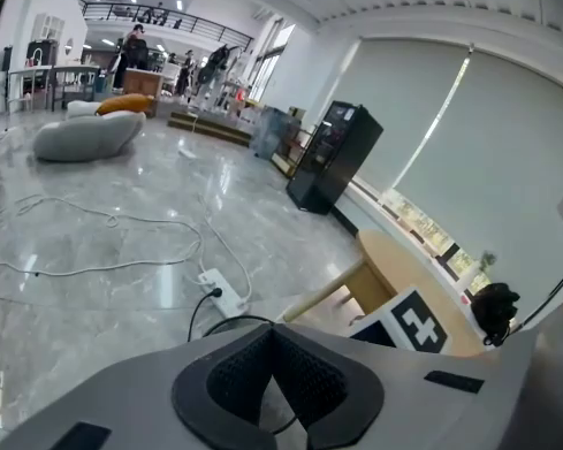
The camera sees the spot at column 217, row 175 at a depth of 1.46 meters.
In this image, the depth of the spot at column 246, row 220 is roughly 1.11 meters.
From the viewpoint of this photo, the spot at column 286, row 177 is 2.40 meters away.
